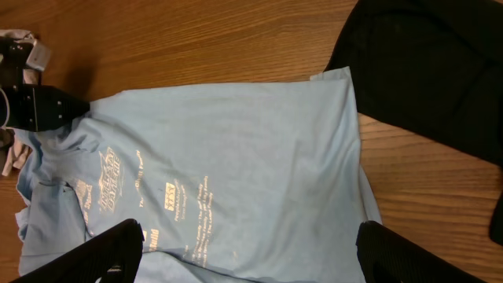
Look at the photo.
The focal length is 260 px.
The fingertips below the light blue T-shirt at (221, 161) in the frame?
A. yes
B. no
A
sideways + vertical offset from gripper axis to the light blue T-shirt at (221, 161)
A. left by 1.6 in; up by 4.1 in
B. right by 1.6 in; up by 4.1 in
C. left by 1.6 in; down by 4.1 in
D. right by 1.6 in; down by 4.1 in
C
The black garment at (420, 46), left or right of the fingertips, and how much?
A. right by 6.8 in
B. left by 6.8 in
A
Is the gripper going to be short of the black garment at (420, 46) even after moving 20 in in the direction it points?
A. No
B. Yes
A
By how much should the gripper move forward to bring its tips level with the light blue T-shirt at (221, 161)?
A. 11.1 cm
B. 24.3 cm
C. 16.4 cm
B
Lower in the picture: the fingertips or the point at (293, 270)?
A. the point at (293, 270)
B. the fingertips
A
